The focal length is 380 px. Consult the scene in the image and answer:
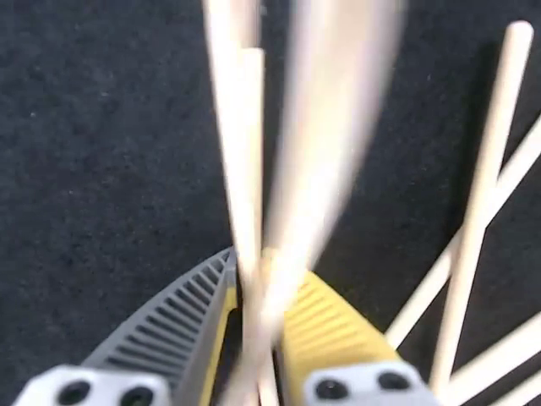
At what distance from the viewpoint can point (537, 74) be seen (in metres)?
0.097

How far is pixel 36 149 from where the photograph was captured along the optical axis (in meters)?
0.116

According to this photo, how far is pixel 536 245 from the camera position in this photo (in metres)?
0.116

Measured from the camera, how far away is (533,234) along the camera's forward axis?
11.4 cm

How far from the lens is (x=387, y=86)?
0.104 meters

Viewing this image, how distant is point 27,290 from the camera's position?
5.40 inches

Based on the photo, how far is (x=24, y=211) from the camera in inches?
4.90

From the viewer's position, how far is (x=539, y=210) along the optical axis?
110 millimetres

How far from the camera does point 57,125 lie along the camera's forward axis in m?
0.114
